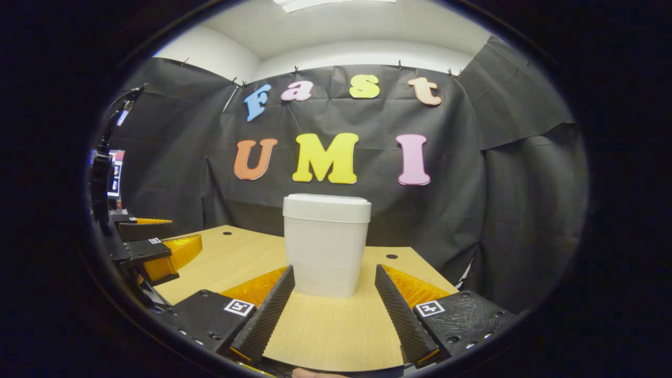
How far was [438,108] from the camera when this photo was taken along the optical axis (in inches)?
28.81

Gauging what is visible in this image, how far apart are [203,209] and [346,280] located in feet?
3.719

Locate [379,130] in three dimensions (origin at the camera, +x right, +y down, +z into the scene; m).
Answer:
(0.221, -0.388, 0.830)

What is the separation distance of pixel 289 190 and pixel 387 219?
0.554 metres

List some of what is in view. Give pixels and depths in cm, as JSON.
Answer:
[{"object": "lid", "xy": [326, 201], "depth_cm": 35.1}, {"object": "bin", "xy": [325, 244], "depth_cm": 35.7}]

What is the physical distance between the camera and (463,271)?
68.5cm

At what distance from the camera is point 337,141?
0.868 m

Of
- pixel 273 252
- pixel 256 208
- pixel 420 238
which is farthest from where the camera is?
pixel 256 208

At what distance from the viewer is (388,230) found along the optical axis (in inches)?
32.17

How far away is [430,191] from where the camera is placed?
0.762 meters

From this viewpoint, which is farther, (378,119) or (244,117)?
(244,117)

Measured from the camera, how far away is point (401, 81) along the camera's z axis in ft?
2.615

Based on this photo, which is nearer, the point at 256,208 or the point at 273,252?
the point at 273,252

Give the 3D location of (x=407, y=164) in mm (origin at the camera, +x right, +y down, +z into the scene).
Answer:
(346, -168, 778)

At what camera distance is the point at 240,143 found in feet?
3.108

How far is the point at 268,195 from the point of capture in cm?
91.2

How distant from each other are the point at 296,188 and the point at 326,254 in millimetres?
606

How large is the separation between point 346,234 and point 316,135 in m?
0.730
